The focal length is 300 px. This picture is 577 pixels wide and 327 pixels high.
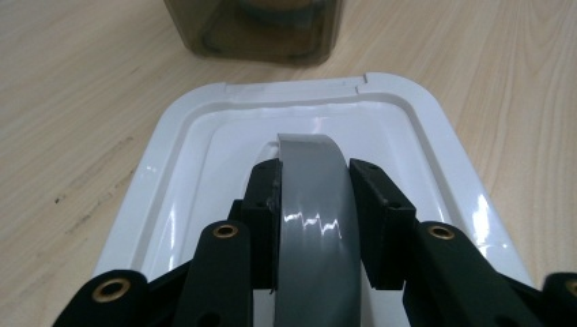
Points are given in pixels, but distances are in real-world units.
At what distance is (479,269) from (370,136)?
12.7 centimetres

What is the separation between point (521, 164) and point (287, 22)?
6.62 inches

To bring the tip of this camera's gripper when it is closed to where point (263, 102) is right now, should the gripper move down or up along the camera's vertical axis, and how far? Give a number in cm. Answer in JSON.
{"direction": "up", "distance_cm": 4.7}

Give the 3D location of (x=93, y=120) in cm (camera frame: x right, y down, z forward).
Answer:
(-13.8, -3.0, 20.8)

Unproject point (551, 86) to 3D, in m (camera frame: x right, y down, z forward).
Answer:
(0.184, -0.054, 0.205)

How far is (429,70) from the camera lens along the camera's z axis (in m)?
0.223

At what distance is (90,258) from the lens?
5.81 inches

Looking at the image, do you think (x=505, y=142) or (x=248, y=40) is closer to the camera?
(x=505, y=142)

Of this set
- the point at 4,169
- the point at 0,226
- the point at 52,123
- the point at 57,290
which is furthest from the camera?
the point at 52,123

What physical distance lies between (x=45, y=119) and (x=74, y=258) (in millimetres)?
122

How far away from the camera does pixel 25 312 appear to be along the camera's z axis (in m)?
0.134

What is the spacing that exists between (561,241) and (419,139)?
0.081 metres

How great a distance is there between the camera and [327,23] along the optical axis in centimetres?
20.3

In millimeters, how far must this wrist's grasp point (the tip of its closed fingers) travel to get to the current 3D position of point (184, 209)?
78

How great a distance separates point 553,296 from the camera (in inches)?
2.05

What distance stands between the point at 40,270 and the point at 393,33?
29.3 centimetres

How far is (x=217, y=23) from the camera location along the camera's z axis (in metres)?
0.212

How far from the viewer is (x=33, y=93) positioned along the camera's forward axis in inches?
9.04

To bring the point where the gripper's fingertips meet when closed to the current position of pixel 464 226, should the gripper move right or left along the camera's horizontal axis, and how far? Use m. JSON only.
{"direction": "right", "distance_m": 0.070}

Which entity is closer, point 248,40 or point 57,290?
point 57,290

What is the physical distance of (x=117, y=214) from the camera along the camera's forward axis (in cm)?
14.7

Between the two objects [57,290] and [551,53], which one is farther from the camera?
[551,53]

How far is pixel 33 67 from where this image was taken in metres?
0.251

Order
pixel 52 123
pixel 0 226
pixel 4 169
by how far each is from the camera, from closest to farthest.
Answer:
pixel 0 226 → pixel 4 169 → pixel 52 123

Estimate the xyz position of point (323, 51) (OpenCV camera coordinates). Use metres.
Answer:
(0.026, -0.085, 0.222)

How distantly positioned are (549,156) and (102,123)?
0.934 ft

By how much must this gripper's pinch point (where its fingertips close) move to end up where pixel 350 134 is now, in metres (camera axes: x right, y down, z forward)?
(0.028, -0.025, 0.065)
